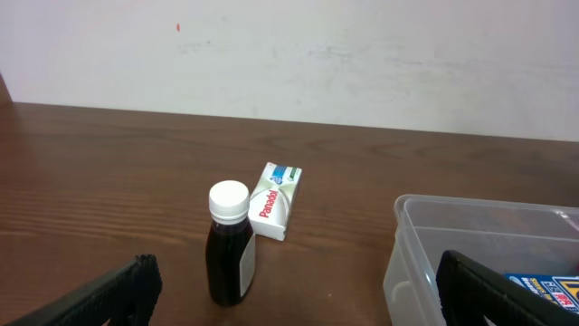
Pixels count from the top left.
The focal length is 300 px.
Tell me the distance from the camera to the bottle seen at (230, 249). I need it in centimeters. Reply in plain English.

22.4 centimetres from the camera.

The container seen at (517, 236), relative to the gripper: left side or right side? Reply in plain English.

That's right.

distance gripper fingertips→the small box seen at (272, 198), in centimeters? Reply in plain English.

I'd put it at 25.3 centimetres.

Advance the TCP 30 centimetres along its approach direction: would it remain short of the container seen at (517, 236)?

Nope

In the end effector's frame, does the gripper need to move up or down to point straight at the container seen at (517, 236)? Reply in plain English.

Shift down.

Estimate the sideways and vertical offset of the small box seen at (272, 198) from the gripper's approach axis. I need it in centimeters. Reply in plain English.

It's 2.2 centimetres left and 11.8 centimetres down.

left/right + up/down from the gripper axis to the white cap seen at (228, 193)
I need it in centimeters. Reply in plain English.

Shift 4.6 centimetres left and 4.4 centimetres down.

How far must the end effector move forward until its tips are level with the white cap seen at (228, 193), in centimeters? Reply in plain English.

Roughly 11.5 centimetres.

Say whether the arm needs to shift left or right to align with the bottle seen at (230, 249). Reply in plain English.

That's left.

